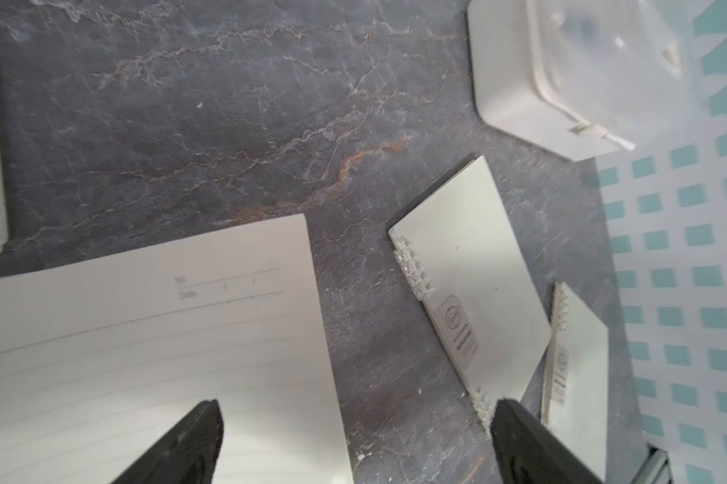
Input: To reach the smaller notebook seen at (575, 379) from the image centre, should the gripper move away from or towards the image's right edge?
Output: towards
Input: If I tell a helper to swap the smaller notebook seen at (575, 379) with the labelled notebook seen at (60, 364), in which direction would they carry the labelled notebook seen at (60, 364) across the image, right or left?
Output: right
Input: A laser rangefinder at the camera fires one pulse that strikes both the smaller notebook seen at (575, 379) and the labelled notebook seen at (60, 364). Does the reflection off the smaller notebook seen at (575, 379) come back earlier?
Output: no
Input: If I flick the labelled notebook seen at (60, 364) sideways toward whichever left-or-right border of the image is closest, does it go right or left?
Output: left
